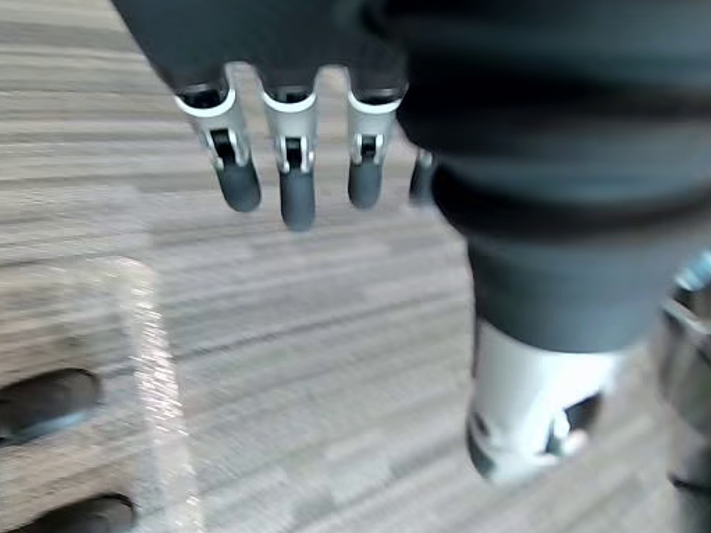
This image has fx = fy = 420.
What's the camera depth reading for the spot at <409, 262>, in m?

0.771

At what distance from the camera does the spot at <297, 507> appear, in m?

0.586

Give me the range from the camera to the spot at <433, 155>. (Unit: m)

0.077

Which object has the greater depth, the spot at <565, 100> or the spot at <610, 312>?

spot at <610, 312>

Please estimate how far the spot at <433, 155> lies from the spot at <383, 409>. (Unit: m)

0.663

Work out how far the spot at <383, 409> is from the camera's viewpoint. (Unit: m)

0.687

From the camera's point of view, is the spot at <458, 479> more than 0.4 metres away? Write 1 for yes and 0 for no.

1

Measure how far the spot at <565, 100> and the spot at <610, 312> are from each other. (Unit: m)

0.054

